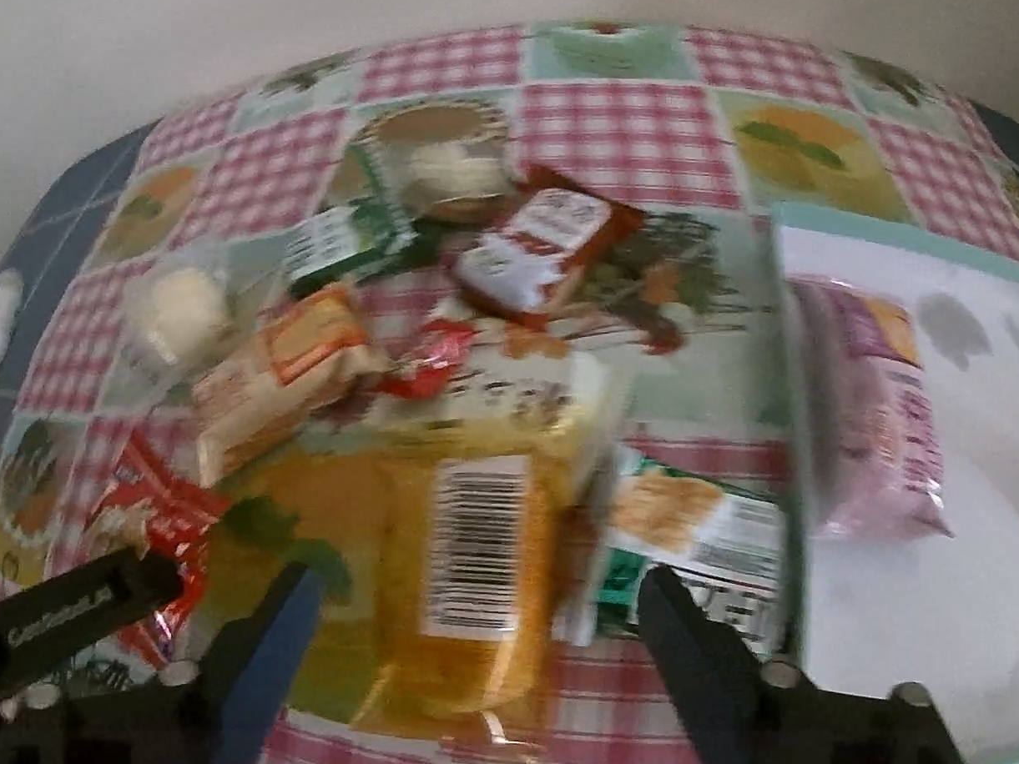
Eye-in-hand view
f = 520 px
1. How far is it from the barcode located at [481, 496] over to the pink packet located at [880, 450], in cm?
12.7 cm or so.
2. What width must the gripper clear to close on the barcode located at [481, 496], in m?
Probably around 0.023 m.
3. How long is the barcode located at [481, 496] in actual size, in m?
Estimated 0.048 m.
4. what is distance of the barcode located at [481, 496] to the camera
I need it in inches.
Approximately 5.4 in.
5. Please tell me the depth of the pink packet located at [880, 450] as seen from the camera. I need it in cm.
Depth: 12.5 cm.
